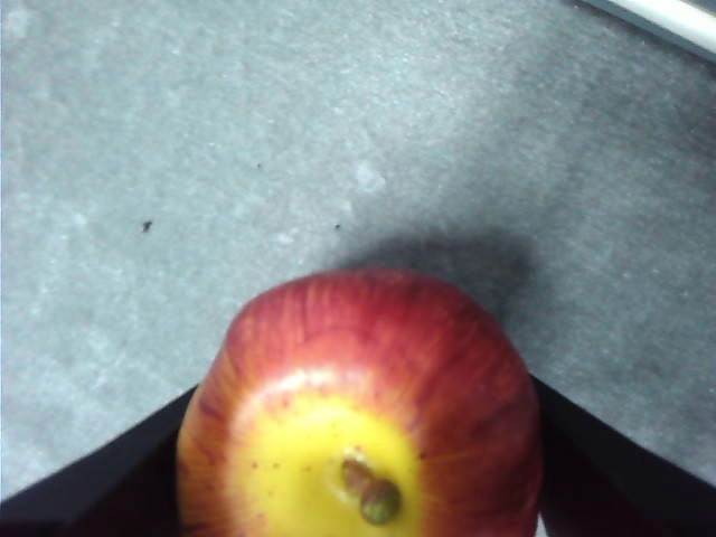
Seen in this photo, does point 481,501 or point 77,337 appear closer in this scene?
point 481,501

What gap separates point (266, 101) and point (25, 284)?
9.3 cm

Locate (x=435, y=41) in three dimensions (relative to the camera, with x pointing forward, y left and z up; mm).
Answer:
(144, -19, 64)

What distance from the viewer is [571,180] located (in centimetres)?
13.8

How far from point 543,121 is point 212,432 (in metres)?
0.115

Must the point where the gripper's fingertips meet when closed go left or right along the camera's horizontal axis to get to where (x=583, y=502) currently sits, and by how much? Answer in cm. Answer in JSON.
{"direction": "right", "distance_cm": 3.6}

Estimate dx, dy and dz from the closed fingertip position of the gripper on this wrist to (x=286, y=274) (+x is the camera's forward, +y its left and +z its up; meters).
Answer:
(0.023, 0.024, 0.027)

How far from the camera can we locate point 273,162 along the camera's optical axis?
147 millimetres

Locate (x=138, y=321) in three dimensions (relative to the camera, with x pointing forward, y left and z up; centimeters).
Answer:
(15.0, 6.8, -1.6)

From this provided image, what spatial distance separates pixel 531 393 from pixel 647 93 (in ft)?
0.317

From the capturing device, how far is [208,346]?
14.8cm

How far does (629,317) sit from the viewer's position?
0.135 m

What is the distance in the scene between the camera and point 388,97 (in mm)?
144

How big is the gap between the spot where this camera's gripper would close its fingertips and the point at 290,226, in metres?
0.053

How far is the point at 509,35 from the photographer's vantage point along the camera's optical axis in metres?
0.141

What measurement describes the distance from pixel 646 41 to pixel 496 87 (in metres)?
0.041

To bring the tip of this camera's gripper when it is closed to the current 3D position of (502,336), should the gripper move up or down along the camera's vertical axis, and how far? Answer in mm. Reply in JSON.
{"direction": "up", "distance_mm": 17}

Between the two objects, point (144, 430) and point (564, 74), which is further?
point (564, 74)

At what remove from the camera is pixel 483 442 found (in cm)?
7.6

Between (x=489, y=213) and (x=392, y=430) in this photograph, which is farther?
(x=489, y=213)

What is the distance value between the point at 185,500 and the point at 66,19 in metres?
0.150

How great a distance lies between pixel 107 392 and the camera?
0.151 meters

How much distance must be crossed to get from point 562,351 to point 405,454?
0.252 feet

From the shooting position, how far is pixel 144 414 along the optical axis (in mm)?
149

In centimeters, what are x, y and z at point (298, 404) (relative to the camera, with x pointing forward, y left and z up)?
(7.9, 1.1, -2.1)
